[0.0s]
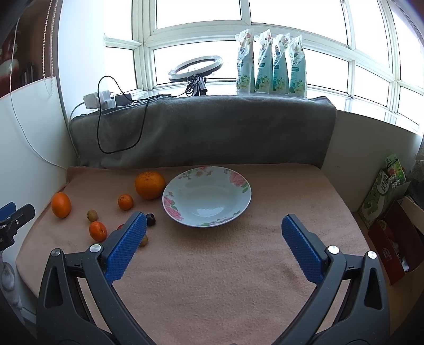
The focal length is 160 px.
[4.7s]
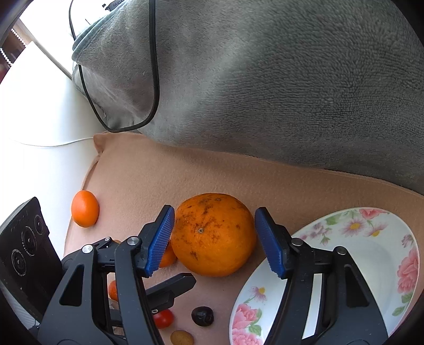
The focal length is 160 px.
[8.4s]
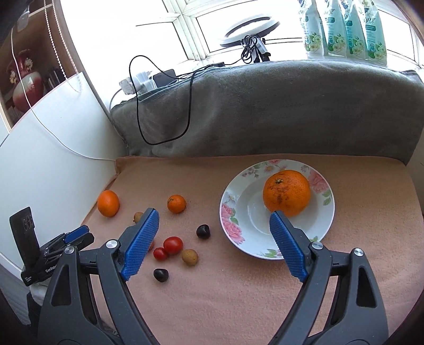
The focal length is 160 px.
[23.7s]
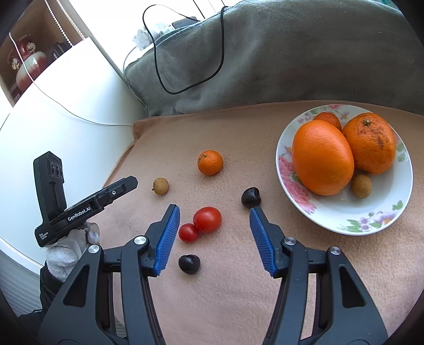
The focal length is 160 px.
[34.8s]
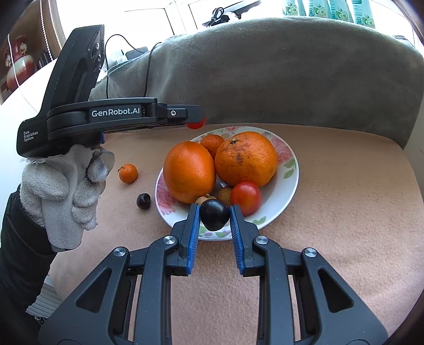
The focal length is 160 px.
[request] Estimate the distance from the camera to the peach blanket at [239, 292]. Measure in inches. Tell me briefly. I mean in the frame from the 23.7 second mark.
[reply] The depth of the peach blanket at [239, 292] is 4.9 inches.
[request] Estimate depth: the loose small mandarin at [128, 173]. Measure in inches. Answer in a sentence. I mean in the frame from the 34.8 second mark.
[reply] The camera's distance to the loose small mandarin at [128, 173] comes out to 10.5 inches.
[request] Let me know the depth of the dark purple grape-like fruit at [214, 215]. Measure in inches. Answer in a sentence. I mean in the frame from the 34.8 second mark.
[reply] The dark purple grape-like fruit at [214, 215] appears at a camera distance of 4.5 inches.
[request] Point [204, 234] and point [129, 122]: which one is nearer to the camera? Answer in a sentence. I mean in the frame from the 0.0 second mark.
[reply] Between point [129, 122] and point [204, 234], the nearer to the camera turns out to be point [204, 234].
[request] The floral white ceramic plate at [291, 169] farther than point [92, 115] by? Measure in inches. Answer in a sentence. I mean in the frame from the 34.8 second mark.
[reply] The floral white ceramic plate at [291, 169] is more remote from the camera than point [92, 115] by 3.6 inches.
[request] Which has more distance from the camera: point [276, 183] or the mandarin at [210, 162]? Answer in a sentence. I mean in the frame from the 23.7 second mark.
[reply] Of the two, the mandarin at [210, 162] and point [276, 183], the farther is the mandarin at [210, 162].
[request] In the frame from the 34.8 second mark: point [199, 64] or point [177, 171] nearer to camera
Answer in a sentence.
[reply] Of point [199, 64] and point [177, 171], nearest the camera position is point [177, 171].
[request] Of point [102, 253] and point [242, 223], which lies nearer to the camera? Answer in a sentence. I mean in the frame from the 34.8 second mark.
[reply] Of point [102, 253] and point [242, 223], the shallower in depth is point [242, 223].
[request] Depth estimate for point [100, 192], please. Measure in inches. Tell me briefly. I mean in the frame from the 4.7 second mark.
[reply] Looking through the camera, point [100, 192] is about 11.2 inches away.
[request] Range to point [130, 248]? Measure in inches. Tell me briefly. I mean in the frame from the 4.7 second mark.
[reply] The camera depth at point [130, 248] is 2.6 inches.
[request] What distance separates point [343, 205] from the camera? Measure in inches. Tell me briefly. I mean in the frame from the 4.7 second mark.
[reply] Point [343, 205] lies at roughly 4.3 inches from the camera.
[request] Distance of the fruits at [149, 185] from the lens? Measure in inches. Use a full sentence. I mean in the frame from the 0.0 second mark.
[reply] The camera's distance to the fruits at [149, 185] comes out to 13.1 inches.
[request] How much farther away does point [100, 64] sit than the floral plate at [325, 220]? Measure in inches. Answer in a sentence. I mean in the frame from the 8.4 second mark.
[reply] Behind the floral plate at [325, 220], at a greater camera distance, sits point [100, 64], by 7.9 inches.
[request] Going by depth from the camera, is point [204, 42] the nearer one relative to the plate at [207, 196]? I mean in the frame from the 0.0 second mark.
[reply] no
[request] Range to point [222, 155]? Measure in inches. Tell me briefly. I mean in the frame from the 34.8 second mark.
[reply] The depth of point [222, 155] is 6.9 inches.
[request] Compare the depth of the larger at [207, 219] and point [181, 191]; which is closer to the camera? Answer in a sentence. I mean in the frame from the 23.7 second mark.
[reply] Between the larger at [207, 219] and point [181, 191], the lens is nearest to the larger at [207, 219].
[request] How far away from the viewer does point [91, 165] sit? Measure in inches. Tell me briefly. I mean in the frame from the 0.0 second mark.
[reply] The depth of point [91, 165] is 18.1 inches.
